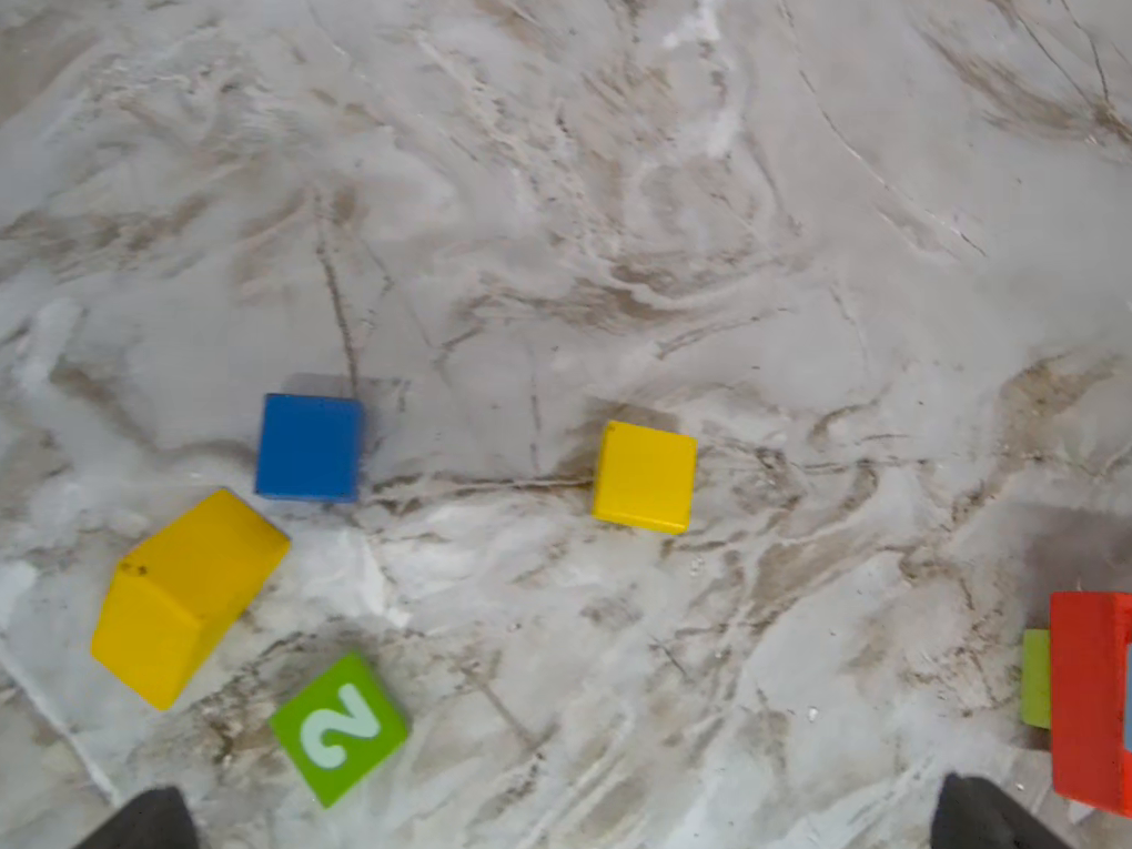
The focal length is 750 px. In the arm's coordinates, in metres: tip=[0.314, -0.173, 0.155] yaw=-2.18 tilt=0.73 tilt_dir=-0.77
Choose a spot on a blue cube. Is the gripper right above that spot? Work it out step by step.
Blue cube: at (309, 446)
Where the gripper would land: (494, 705)
Error right in the picture ≈ -0.060 m
Error up in the picture ≈ 0.073 m
Picture right, in the arm's axes = (cos(yaw), sin(yaw)) = (cos(-2.18), sin(-2.18)) = (-0.572, -0.820)
Picture up, in the arm's axes = (-sin(yaw), cos(yaw)) = (0.820, -0.572)
Move = error right * picture right + error up * picture up = -0.060 * (-0.572, -0.820) + 0.073 * (0.820, -0.572) = (0.094, 0.007) m
Goal = tip + move = (0.314, -0.173) + (0.094, 0.007) = (0.408, -0.166) m
Distance to move = sqrt(0.094^2 + 0.007^2) = 0.094 m
Lined up (within 0.02 m)? 0.094 >= 0.02, so no
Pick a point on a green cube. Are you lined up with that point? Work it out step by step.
Green cube: at (340, 729)
Where the gripper would land: (494, 705)
Error right in the picture ≈ -0.045 m
Error up in the picture ≈ -0.004 m
Picture right, in the arm's axes = (cos(yaw), sin(yaw)) = (cos(-2.18), sin(-2.18)) = (-0.572, -0.820)
Picture up, in the arm's axes = (-sin(yaw), cos(yaw)) = (0.820, -0.572)
Move = error right * picture right + error up * picture up = -0.045 * (-0.572, -0.820) + (-0.004) * (0.820, -0.572) = (0.022, 0.039) m
Goal = tip + move = (0.314, -0.173) + (0.022, 0.039) = (0.336, -0.134) m
Distance to move = sqrt(0.022^2 + 0.039^2) = 0.045 m
Lined up (within 0.02 m)? 0.045 >= 0.02, so no
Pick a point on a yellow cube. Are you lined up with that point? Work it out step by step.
Yellow cube: at (645, 476)
Where the gripper would land: (494, 705)
Error right in the picture ≈ 0.047 m
Error up in the picture ≈ 0.067 m
Picture right, in the arm's axes = (cos(yaw), sin(yaw)) = (cos(-2.18), sin(-2.18)) = (-0.572, -0.820)
Picture up, in the arm's axes = (-sin(yaw), cos(yaw)) = (0.820, -0.572)
Move = error right * picture right + error up * picture up = 0.047 * (-0.572, -0.820) + 0.067 * (0.820, -0.572) = (0.028, -0.077) m
Goal = tip + move = (0.314, -0.173) + (0.028, -0.077) = (0.342, -0.250) m
Distance to move = sqrt(0.028^2 + (-0.077)^2) = 0.082 m
Lined up (within 0.02 m)? 0.082 >= 0.02, so no
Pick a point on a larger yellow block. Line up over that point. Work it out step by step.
Larger yellow block: at (187, 596)
Where the gripper would land: (494, 705)
Error right in the picture ≈ -0.087 m
Error up in the picture ≈ 0.031 m
Picture right, in the arm's axes = (cos(yaw), sin(yaw)) = (cos(-2.18), sin(-2.18)) = (-0.572, -0.820)
Picture up, in the arm's axes = (-sin(yaw), cos(yaw)) = (0.820, -0.572)
Move = error right * picture right + error up * picture up = -0.087 * (-0.572, -0.820) + 0.031 * (0.820, -0.572) = (0.075, 0.054) m
Goal = tip + move = (0.314, -0.173) + (0.075, 0.054) = (0.389, -0.119) m
Distance to move = sqrt(0.075^2 + 0.054^2) = 0.092 m
Lined up already (within 0.02 m)? 0.092 >= 0.02, so no
